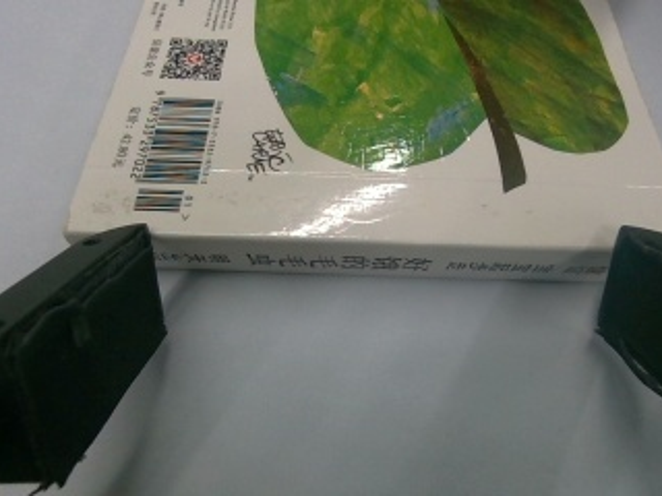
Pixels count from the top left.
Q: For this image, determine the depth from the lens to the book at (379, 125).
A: 9.5 cm
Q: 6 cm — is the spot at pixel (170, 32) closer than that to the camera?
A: no
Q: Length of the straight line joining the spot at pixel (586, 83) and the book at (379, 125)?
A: 5.0 cm
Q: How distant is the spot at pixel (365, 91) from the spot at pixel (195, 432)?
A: 8.1 cm
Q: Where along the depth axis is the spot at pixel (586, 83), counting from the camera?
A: 9.9 cm
